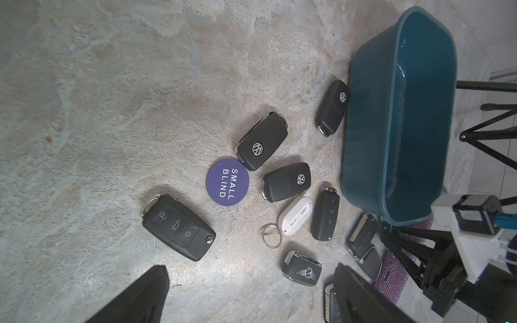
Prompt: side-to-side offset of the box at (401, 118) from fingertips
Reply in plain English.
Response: Taken left-right from the claw, the box at (401, 118) is located 27.1 cm right.

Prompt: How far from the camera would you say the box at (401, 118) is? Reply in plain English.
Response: The z-distance from the camera to the box at (401, 118) is 32.7 cm.

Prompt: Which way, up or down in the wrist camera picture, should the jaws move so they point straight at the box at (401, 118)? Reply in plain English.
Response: To point right at the box at (401, 118), the image-frame shift for the gripper is up.

